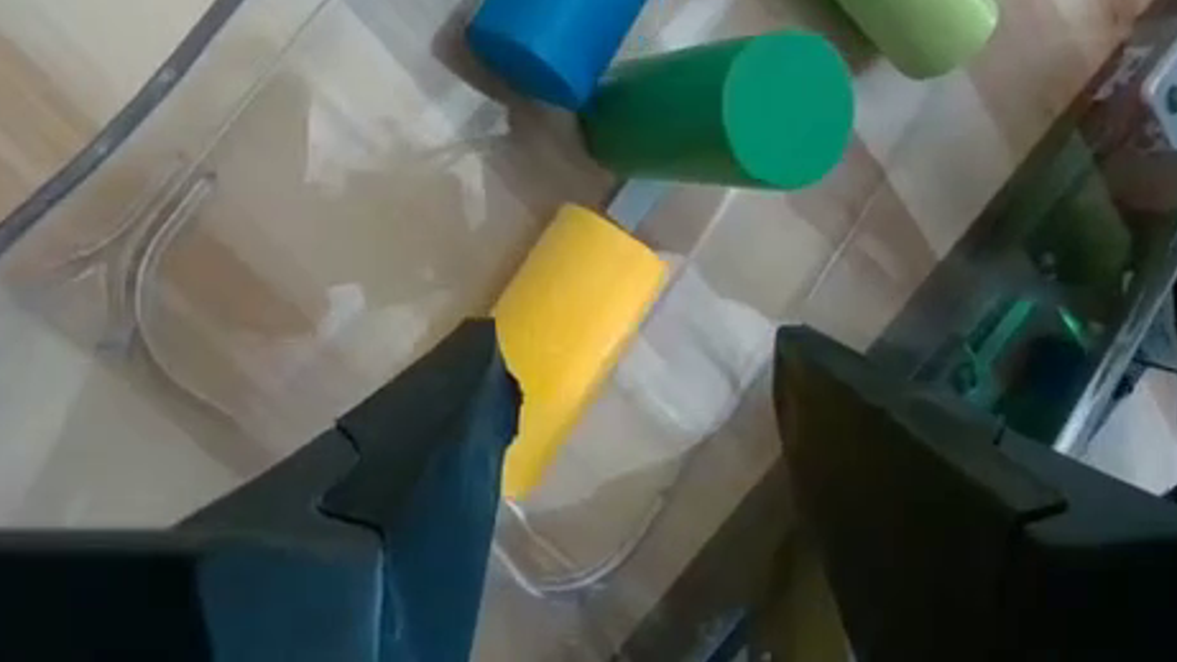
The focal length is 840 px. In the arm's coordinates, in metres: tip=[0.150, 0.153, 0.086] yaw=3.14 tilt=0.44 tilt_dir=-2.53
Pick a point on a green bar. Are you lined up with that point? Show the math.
Green bar: pixel (723, 111)
Going straight down, the gripper lands at: (471, 250)
Offset right in the picture ≈ 0.029 m
Offset up in the picture ≈ 0.032 m
Picture right, in the arm's axes = (cos(yaw), sin(yaw)) = (cos(3.14), sin(3.14)) = (-1.000, 0.002)
Picture up, in the arm's axes = (-sin(yaw), cos(yaw)) = (-0.002, -1.000)
Move = offset right * picture right + offset up * picture up = 0.029 * (-1.000, 0.002) + 0.032 * (-0.002, -1.000) = (-0.029, -0.032) m
New position = tip + move = (0.150, 0.153) + (-0.029, -0.032) = (0.121, 0.121) m
Distance to move = sqrt((-0.029)^2 + (-0.032)^2) = 0.043 m
Lined up (within 0.02 m)? 0.043 >= 0.02, so no
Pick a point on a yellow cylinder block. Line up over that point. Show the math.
Yellow cylinder block: pixel (575, 300)
Going straight down, the gripper lands at: (471, 250)
Offset right in the picture ≈ 0.016 m
Offset up in the picture ≈ -0.008 m
Picture right, in the arm's axes = (cos(yaw), sin(yaw)) = (cos(3.14), sin(3.14)) = (-1.000, 0.002)
Picture up, in the arm's axes = (-sin(yaw), cos(yaw)) = (-0.002, -1.000)
Move = offset right * picture right + offset up * picture up = 0.016 * (-1.000, 0.002) + (-0.008) * (-0.002, -1.000) = (-0.016, 0.008) m
New position = tip + move = (0.150, 0.153) + (-0.016, 0.008) = (0.134, 0.161) m
Distance to move = sqrt((-0.016)^2 + 0.008^2) = 0.018 m
Lined up before moving (within 0.02 m)? 0.018 < 0.02, so yes
